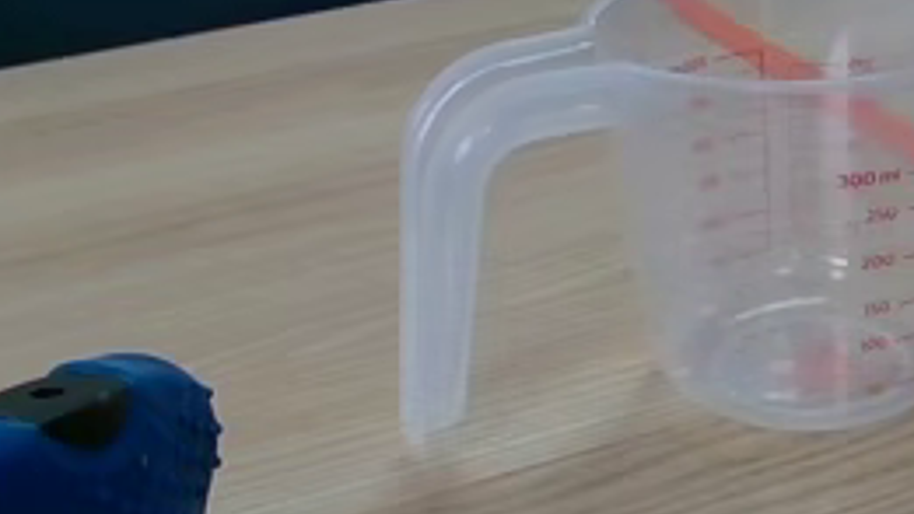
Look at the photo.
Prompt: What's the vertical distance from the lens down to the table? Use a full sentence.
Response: The lens's height over the table is 17.2 cm.

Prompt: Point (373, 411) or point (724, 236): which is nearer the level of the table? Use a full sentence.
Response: The one that's lower is point (373, 411).

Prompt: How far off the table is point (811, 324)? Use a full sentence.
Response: Relative to the table, the height of point (811, 324) is 3.0 cm.

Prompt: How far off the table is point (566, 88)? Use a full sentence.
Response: Measured up from the table, point (566, 88) is at 8.3 cm.

